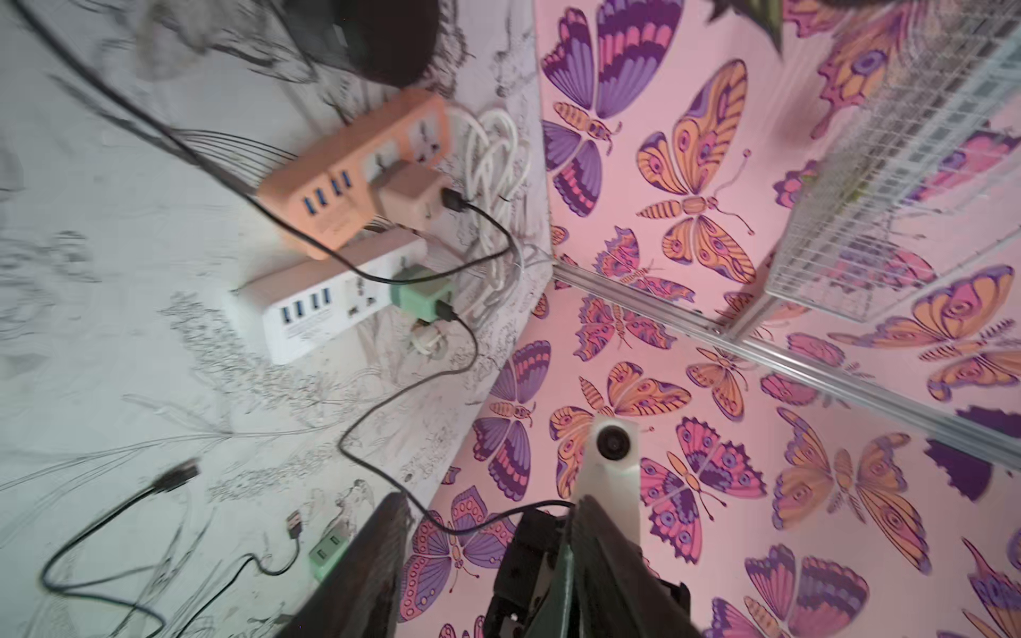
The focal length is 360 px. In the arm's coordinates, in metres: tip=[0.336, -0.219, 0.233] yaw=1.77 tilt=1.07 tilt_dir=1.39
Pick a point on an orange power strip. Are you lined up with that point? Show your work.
Orange power strip: at (354, 171)
Where the gripper would land if lowered vertically: (104, 247)
Gap right in the picture ≈ 0.128 m
Gap up in the picture ≈ -0.008 m, ignoring height (the point only appears above the landing spot because of the viewpoint)
Picture right, in the arm's axes = (cos(yaw), sin(yaw)) = (cos(1.77), sin(1.77)) = (-0.198, 0.980)
Picture up, in the arm's axes = (-sin(yaw), cos(yaw)) = (-0.980, -0.198)
Move = gap right · picture right + gap up · picture up = 0.128 · (-0.198, 0.980) + (-0.008) · (-0.980, -0.198) = (-0.018, 0.127) m
Target = tip + move = (0.336, -0.219) + (-0.018, 0.127) = (0.318, -0.092) m
Length of the move = √((-0.018)² + 0.127²) = 0.128 m
Lined up (within 0.02 m)? 0.128 ≥ 0.02, so no
